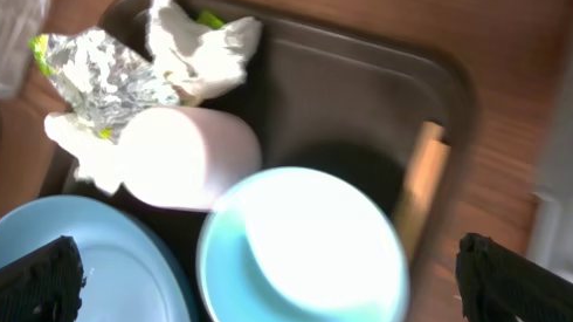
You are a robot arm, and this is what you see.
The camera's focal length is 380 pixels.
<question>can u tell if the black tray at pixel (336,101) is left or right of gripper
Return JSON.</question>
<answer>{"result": "right"}</answer>
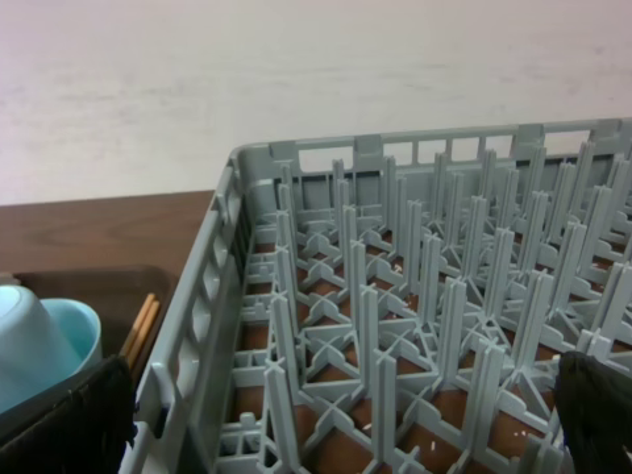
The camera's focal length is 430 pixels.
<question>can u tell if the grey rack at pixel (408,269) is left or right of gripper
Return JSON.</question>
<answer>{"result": "right"}</answer>
